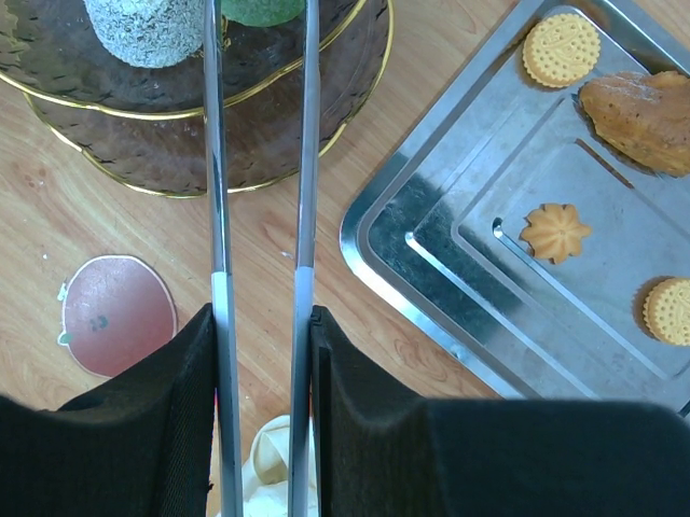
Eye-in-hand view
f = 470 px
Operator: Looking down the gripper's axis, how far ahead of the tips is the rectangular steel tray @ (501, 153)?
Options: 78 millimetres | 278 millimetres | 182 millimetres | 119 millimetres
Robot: 182 millimetres
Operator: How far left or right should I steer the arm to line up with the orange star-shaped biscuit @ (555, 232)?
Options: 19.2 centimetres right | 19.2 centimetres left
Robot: 19.2 centimetres right
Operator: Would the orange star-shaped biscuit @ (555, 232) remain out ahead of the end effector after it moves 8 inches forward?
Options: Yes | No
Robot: No
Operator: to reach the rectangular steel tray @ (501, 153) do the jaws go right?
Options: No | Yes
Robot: Yes
